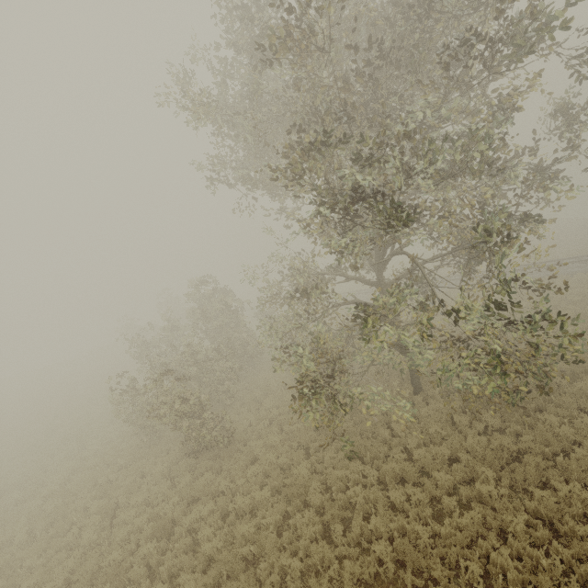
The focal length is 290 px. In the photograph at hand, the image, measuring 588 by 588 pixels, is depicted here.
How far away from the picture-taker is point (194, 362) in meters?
16.7

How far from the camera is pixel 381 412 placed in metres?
12.5

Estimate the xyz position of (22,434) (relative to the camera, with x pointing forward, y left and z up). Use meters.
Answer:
(22.08, 20.39, -10.52)

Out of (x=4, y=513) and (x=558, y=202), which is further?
(x=558, y=202)

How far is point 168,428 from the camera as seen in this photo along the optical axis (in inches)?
646

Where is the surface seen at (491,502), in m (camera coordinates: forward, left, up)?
(7.77, -5.23, -5.50)

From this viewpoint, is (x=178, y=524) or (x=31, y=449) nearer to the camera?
(x=178, y=524)

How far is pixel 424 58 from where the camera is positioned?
675 cm

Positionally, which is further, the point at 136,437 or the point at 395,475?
the point at 136,437

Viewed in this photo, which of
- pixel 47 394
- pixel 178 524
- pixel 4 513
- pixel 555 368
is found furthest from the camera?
pixel 47 394

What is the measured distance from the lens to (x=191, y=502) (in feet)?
36.3

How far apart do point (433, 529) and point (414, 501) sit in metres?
1.00

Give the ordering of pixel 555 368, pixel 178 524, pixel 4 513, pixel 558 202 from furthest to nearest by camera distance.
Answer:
pixel 558 202, pixel 4 513, pixel 178 524, pixel 555 368

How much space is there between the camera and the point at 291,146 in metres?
6.86

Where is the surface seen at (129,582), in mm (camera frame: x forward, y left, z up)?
(8664, 4860, -8488)

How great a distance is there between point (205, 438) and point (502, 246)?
12.5 metres

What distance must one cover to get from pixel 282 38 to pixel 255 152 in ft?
18.9

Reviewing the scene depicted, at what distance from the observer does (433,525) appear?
7527 millimetres

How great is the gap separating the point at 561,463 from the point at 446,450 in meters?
2.89

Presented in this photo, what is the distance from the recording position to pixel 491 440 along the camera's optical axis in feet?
30.0

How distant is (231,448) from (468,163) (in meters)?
13.1

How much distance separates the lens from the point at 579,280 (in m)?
21.3
